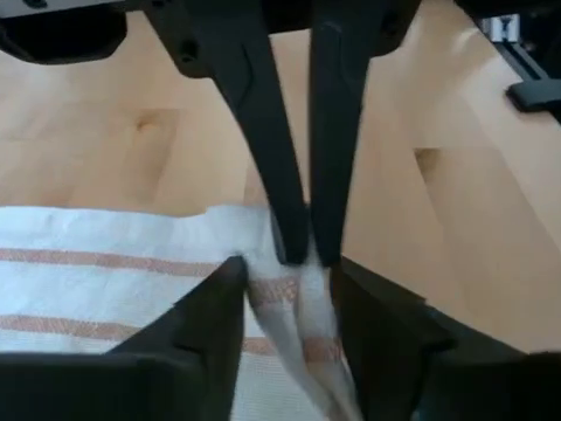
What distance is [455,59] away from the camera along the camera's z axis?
311 mm

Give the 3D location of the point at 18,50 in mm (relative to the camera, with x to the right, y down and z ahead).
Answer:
(-85, -52, 116)

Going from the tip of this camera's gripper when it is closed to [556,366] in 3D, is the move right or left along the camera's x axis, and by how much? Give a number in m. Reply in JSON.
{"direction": "right", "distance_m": 0.024}

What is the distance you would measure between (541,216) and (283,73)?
19.8 centimetres

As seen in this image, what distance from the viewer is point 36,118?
25.6 cm

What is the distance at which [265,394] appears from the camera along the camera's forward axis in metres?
0.129

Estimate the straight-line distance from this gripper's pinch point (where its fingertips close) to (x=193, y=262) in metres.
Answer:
0.071

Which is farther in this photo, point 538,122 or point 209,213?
point 538,122

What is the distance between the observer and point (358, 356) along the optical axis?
8.7 centimetres

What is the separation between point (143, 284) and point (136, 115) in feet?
0.475

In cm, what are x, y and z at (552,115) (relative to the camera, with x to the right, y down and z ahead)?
(17.2, -6.1, 25.3)

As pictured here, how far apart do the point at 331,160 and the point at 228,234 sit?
9.8cm

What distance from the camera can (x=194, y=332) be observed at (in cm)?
6.4

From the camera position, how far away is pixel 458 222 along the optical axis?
0.187 metres

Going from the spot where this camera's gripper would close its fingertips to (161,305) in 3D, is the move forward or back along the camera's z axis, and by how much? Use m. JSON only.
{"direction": "forward", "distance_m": 0.043}

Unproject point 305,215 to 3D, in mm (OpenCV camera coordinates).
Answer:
(6, 1, 91)

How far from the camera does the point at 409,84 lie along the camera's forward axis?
283 mm

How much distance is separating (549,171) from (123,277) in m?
0.226

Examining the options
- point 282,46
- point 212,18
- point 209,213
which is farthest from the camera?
point 282,46

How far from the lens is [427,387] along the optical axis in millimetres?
59

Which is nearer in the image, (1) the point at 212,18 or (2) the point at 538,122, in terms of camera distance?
(1) the point at 212,18

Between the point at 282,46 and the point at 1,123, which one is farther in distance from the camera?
the point at 282,46

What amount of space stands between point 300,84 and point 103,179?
15.8 cm

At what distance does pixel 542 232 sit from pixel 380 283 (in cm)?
13.8

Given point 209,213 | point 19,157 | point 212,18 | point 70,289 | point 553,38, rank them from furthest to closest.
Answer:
point 553,38
point 19,157
point 209,213
point 70,289
point 212,18

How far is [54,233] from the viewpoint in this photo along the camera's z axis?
7.07 inches

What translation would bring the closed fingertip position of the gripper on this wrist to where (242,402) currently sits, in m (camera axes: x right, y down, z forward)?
(-0.015, 0.045, 0.017)
